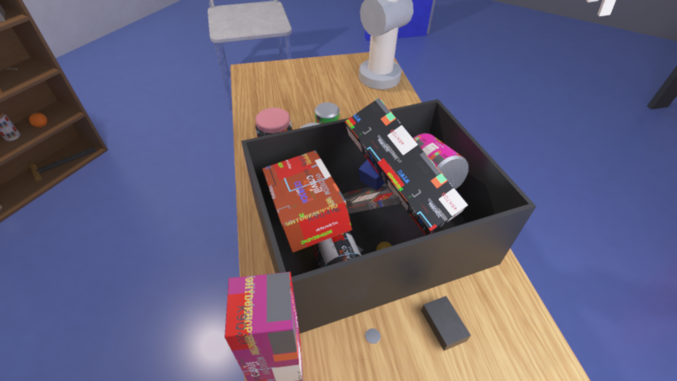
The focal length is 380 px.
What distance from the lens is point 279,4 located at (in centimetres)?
231.0

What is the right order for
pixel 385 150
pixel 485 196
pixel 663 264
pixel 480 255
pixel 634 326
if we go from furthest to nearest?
pixel 663 264 → pixel 634 326 → pixel 485 196 → pixel 480 255 → pixel 385 150

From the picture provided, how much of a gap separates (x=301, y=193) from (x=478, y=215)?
0.353m

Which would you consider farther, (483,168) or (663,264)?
(663,264)

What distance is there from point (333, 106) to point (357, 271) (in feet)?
1.332

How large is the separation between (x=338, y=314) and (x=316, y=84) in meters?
0.710

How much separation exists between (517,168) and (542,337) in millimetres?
1603

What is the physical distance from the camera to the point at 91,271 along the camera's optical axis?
1.597m

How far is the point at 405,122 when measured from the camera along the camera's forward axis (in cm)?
78.4

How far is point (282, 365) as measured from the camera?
0.480 meters

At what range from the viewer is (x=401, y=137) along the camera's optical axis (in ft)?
1.986

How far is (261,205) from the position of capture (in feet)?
1.912

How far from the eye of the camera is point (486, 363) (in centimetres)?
59.6

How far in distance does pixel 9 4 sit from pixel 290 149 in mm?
1649

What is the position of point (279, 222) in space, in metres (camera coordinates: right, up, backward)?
(-0.119, -0.065, -0.770)

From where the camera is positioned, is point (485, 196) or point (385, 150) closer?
point (385, 150)

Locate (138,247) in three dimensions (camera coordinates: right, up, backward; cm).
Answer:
(-87.6, -25.0, -168.1)

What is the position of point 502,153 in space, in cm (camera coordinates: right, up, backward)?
(91.4, 20.4, -213.1)

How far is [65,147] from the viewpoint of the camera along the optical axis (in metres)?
2.089

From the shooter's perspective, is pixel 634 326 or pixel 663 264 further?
pixel 663 264

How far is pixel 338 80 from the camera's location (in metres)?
1.128

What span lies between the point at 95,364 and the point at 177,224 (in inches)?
24.67

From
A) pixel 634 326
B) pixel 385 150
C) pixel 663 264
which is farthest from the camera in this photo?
pixel 663 264
